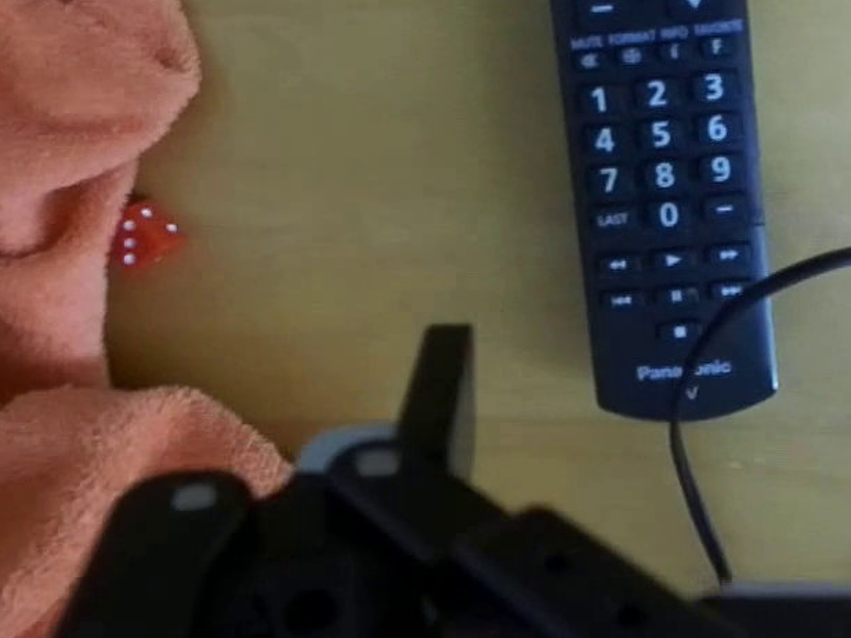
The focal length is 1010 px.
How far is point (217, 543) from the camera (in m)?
0.099
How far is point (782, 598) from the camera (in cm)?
9.6
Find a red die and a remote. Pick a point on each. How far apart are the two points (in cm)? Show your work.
Red die: at (147, 234), depth ≈ 29.4 cm
Remote: at (662, 107), depth ≈ 25.7 cm
Difference in the image plane ≈ 14.9 cm
Depth difference = 29.4 − 25.7 = 3.7 cm
Total distance = √(difference in the image plane² + depth difference²) = √(14.9² + 3.7²) = 15.4 cm
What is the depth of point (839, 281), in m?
0.293
